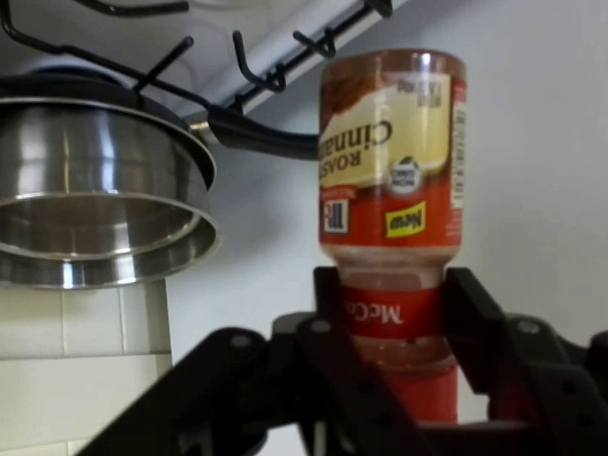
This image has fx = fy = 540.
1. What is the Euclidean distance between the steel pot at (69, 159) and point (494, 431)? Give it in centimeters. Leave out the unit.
32
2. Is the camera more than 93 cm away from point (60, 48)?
No
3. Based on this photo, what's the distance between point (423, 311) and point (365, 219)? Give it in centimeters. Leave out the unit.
3
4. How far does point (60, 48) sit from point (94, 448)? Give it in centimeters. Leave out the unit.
39
